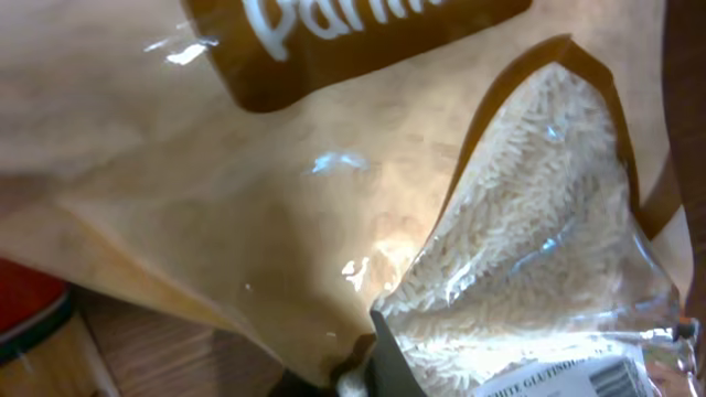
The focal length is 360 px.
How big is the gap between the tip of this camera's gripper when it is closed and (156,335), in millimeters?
55

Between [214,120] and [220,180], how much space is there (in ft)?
0.055

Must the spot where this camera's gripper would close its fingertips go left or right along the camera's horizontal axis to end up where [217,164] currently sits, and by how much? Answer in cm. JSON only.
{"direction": "left", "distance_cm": 3.6}

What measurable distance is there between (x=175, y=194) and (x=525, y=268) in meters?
0.109

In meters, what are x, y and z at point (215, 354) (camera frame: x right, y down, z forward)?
(-0.040, 0.047, 0.106)

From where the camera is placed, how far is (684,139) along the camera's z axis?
13.9 cm

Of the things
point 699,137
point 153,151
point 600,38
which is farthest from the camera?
point 699,137

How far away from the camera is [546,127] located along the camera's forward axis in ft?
0.380

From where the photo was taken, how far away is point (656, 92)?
128 mm

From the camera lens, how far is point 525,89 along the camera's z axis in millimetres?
116

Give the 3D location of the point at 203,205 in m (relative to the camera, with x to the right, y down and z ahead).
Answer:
(-0.041, 0.002, 0.100)

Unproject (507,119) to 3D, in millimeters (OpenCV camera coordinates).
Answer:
(51, -25, 115)

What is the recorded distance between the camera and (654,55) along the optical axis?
125mm

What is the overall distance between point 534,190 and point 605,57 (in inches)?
2.08

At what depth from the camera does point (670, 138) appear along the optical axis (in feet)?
0.445

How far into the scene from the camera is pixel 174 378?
0.104 metres

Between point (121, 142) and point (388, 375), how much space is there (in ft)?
0.288

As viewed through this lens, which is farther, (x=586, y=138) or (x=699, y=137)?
(x=699, y=137)

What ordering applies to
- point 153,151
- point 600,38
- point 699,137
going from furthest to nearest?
point 699,137
point 600,38
point 153,151

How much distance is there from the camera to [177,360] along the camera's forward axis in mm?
103

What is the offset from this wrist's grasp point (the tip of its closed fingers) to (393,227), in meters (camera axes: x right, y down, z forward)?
(0.013, -0.026, 0.015)

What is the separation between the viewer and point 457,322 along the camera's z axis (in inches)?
4.31

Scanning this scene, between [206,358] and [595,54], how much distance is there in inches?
6.25

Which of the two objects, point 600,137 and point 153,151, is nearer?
point 153,151

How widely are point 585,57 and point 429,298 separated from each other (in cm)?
9.6
